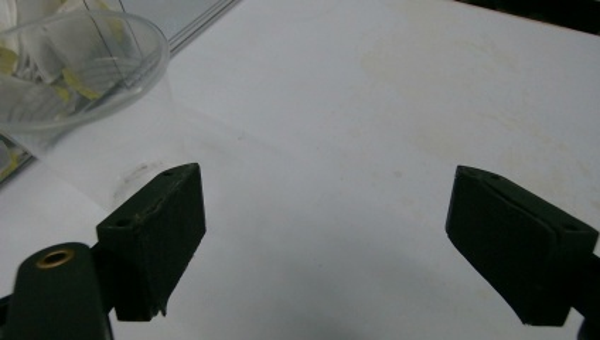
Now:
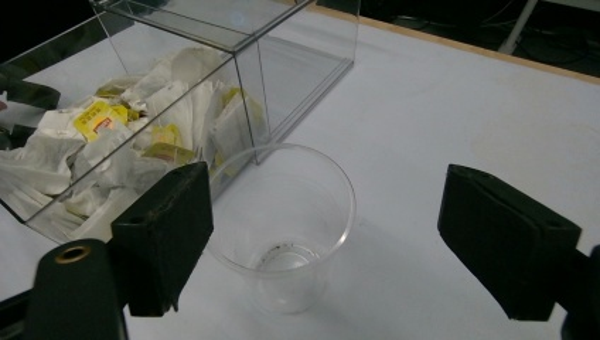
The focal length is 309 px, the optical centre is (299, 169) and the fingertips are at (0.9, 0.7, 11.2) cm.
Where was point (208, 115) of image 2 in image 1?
[36, 12]
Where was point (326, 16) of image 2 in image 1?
out of view
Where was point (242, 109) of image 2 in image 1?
[86, 12]
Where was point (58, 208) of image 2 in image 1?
out of view
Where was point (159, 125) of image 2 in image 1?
out of view
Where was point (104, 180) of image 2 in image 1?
out of view
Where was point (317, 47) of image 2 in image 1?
out of view
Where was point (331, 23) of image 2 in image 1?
out of view
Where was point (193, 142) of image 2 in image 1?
[19, 45]
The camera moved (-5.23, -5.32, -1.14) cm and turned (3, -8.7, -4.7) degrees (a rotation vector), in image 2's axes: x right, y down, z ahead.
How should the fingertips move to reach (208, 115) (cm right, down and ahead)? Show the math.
In image 1: (36, 12)
Lens distortion: small
Corrected for the turn = (36, 12) rotated by (-3, 8.7, 4.7) degrees = (124, 30)
Parallax in y = 30 - 115 = -85 px
Pixels from centre = 30 - 169 = -139 px
Depth = (focal length * move down - pixels from centre * move ahead) / parallax = (309 * (-5.32) - (-139) * (-1.14)) / (-85) = (-1643.88 - 158.46) / (-85) = -1802.34 / (-85) = 21.2 cm
Right of the camera = (x - centre x) * depth / focal length = (208 - 299) * 21.2 / 309 = -6.2 cm
Down from the camera = (y - centre y) * depth / focal length = (115 - 169) * 21.2 / 309 = -3.7 cm
From the fingertips = (right, down, depth) - fingertips = (-6.2, -3.7, 21.2) - (0.9, 0.7, 11.2) = (-7.1, -4.4, 10.0) cm
Would the fingertips close on that exact spot? no
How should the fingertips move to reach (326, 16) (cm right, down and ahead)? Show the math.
In image 1: out of view, so can't triangulate
Estimated depth: about 26.1 cm
Right of the camera: about 2.3 cm
Down from the camera: about -13.1 cm
From the fingertips = (right, down, depth) - fingertips = (2.3, -13.1, 26.1) - (0.9, 0.7, 11.2) = (1.4, -13.8, 14.9) cm
Would the fingertips close on that exact spot? no
